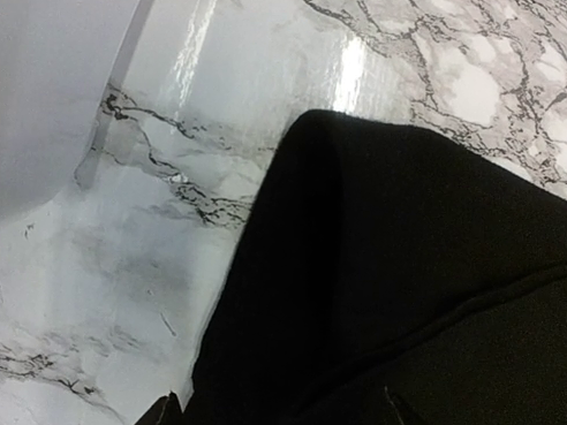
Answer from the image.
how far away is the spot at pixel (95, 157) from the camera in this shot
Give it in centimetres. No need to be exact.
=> approx. 11 cm
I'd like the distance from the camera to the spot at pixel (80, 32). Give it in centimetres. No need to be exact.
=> approx. 10 cm
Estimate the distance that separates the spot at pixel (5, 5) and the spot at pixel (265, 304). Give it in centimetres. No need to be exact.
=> approx. 14 cm
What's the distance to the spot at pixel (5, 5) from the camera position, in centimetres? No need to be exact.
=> approx. 10 cm
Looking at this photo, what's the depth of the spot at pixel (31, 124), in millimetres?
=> approx. 107 mm
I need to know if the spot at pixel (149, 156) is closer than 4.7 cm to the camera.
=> no
